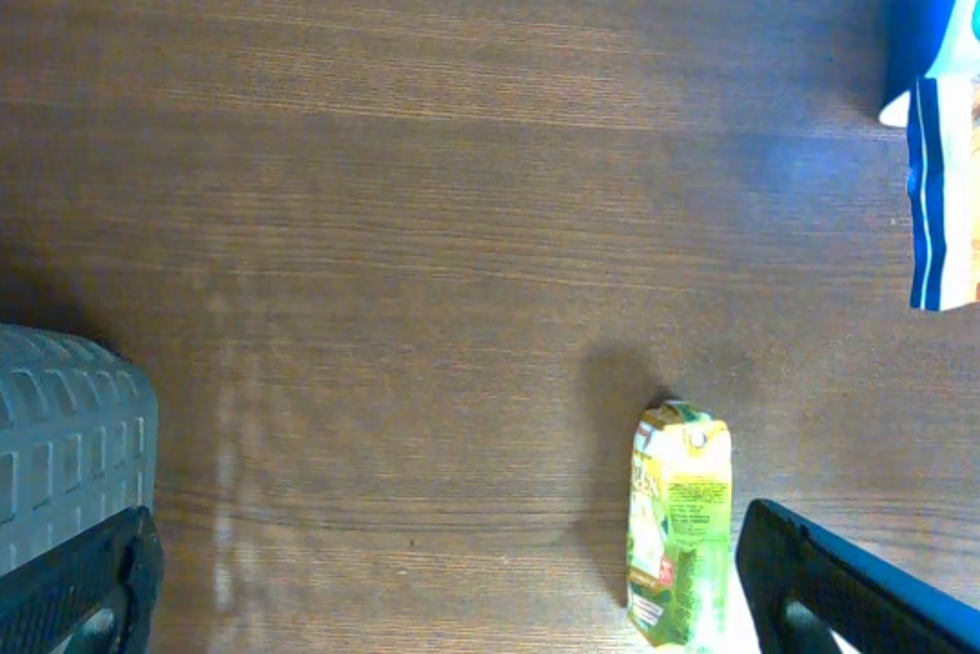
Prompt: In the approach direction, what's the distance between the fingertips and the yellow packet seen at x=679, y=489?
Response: 18.3 cm

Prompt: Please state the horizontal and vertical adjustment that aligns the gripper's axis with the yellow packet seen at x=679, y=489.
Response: Right by 12.5 cm and down by 15.1 cm

